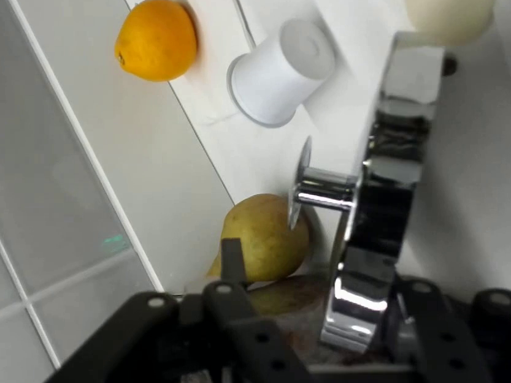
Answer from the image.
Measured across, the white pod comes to 4.1 cm.
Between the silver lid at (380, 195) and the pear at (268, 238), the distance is 19.3 cm.
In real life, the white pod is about 6.0 cm long.
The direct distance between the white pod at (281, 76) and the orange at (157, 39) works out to 14.0 cm.
